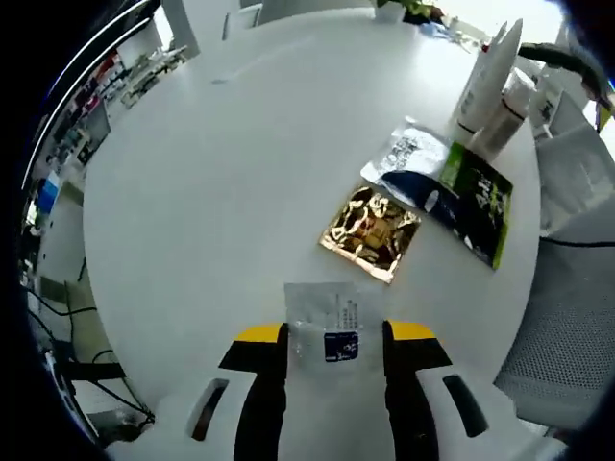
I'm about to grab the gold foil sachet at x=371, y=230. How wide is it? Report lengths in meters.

Approx. 0.061 m.

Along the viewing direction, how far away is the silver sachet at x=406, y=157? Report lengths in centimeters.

Approx. 17.9 cm.

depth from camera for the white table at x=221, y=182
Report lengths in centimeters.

Approx. 18.2 cm.

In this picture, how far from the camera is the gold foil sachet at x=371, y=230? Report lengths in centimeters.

Approx. 15.7 cm.

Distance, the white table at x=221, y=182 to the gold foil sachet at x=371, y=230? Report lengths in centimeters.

Approx. 15.3 cm.

